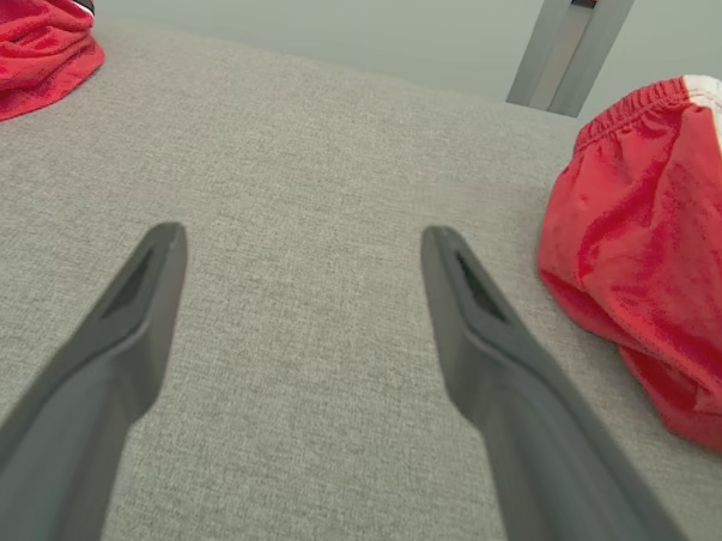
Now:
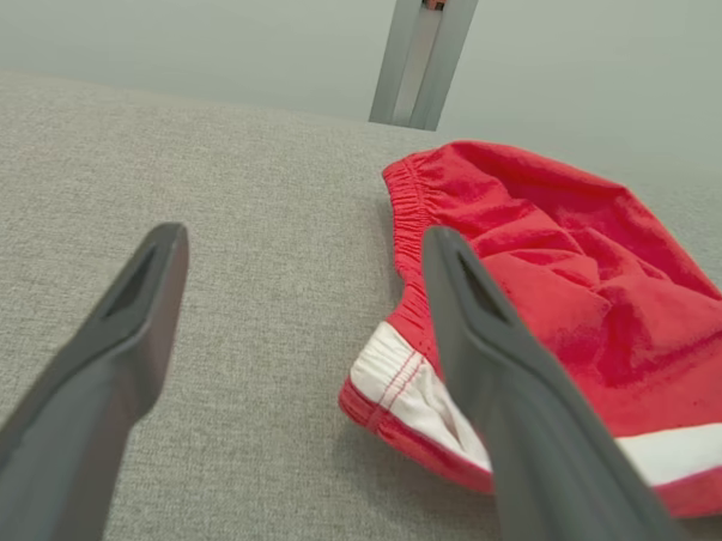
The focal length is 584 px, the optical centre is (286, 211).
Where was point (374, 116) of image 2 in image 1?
[512, 99]
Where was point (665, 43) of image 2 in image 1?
out of view
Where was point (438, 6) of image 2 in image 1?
[588, 1]
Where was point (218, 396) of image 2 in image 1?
[410, 341]
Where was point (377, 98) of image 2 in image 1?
[518, 81]
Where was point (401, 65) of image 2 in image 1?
[547, 53]
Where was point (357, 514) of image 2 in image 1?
hidden
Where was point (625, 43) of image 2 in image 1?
out of view
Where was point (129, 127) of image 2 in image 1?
[299, 89]
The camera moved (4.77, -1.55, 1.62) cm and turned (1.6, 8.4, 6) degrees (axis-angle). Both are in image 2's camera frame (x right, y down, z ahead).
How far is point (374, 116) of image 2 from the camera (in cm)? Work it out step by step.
In image 1: (512, 99)
Lens distortion: small
With the camera's turn undone = (512, 99) rotated by (-1.6, -8.4, -6) degrees = (406, 103)
Shift in x = 406 - 374 = 32 px
Pixels from centre = 406 - 286 = 120 px
Depth = (focal length * move right - pixels from centre * move ahead) / shift = (584 * 4.77 - 120 * 1.62) / 32 = (2785.68 - 194.4) / 32 = 2591.28 / 32 = 81.0 cm
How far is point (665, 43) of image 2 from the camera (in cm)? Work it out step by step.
In image 1: out of view, so can't triangulate
Depth by eye ~ 75.4 cm
